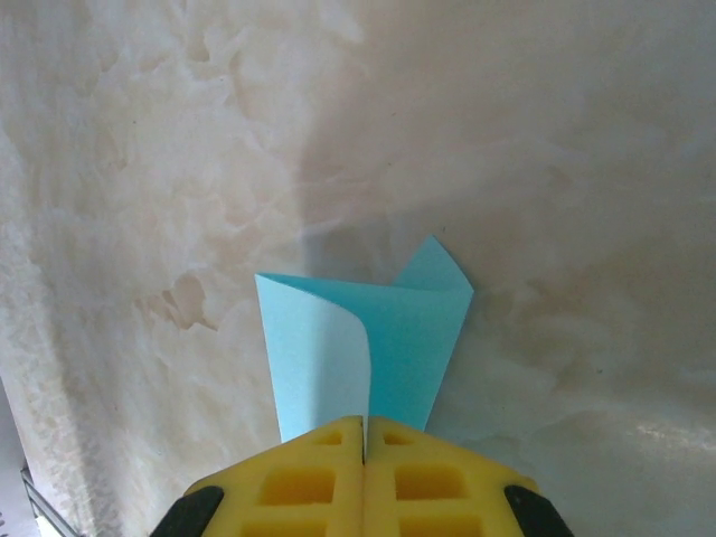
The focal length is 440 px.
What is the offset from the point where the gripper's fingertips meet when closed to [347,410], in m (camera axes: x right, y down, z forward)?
(-0.004, 0.013, 0.062)

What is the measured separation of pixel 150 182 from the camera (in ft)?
0.670

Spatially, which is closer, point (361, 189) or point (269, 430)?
point (361, 189)

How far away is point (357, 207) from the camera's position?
13.1 centimetres

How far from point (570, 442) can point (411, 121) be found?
0.293 feet

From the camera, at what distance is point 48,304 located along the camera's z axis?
355 mm

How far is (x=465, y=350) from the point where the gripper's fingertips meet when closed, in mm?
41

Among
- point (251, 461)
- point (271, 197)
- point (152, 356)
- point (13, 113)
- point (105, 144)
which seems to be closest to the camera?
point (251, 461)

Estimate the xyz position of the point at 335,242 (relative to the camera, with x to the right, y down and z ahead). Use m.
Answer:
(-0.007, -0.010, 0.140)

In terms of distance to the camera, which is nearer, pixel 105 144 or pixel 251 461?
pixel 251 461

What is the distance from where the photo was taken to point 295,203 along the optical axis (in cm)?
14.7

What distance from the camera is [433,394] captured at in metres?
0.129

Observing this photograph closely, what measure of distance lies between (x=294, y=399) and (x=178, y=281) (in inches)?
3.32

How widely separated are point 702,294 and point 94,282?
30.5cm

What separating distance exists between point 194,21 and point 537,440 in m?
0.177

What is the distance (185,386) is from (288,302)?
0.366 feet

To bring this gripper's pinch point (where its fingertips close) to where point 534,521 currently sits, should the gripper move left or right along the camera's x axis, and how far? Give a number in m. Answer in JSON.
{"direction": "right", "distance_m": 0.022}

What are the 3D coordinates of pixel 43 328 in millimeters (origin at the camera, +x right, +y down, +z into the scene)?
(-276, 48, 381)

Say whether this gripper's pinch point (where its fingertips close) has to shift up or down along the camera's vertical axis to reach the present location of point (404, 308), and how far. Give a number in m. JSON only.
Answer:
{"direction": "up", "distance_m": 0.025}

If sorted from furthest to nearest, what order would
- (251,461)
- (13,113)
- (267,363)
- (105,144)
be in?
1. (13,113)
2. (105,144)
3. (267,363)
4. (251,461)

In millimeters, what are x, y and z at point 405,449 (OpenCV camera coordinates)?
(8, 30, 75)

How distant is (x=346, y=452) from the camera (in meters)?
0.074

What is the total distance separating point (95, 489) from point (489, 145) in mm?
458

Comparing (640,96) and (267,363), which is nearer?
(640,96)

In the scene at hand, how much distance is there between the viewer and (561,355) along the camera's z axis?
10.3cm

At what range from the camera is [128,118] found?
20.3 centimetres

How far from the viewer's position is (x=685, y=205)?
0.268ft
